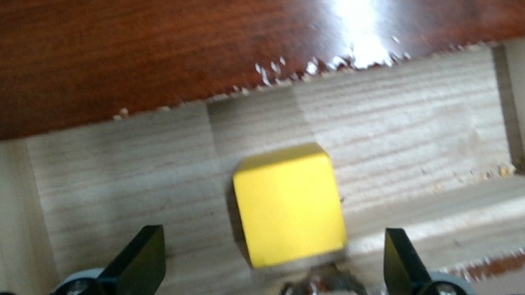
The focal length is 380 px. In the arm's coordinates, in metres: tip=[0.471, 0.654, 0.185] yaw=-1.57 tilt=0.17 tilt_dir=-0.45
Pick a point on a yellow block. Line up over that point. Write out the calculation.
Yellow block: at (286, 187)
Going straight down, the gripper lands at: (277, 222)
Offset right in the image ≈ 0.005 m
Offset up in the image ≈ 0.018 m
Image right, in the arm's axes = (cos(yaw), sin(yaw)) = (cos(-1.57), sin(-1.57)) = (0.001, -1.000)
Image up, in the arm's axes = (-sin(yaw), cos(yaw)) = (1.000, 0.001)
Move = offset right × image right + offset up × image up = 0.005 × (0.001, -1.000) + 0.018 × (1.000, 0.001) = (0.018, -0.005) m
Target = tip + move = (0.471, 0.654) + (0.018, -0.005) = (0.489, 0.649) m
Distance to move = √(0.018² + (-0.005)²) = 0.019 m
Lined up before moving (within 0.02 m)? 0.019 < 0.02, so yes
